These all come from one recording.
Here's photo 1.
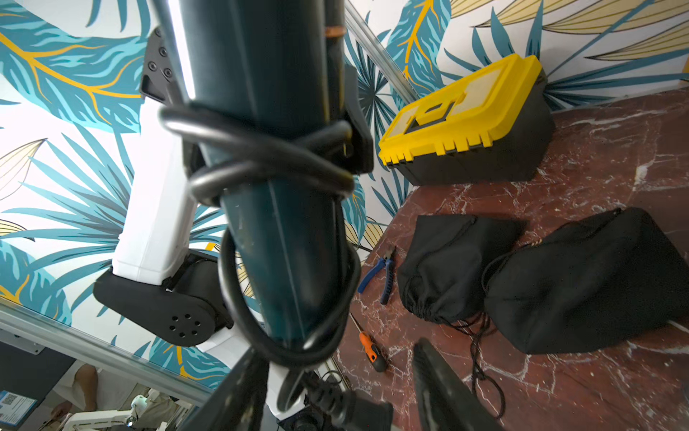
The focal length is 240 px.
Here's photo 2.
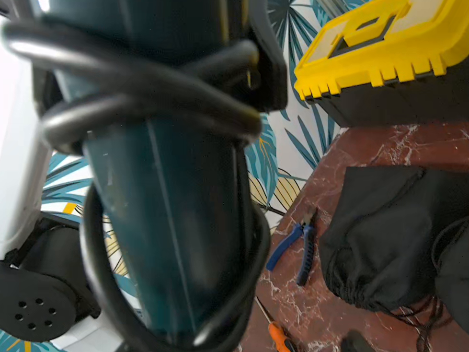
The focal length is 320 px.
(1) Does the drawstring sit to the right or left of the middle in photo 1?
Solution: right
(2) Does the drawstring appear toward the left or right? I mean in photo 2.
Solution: right
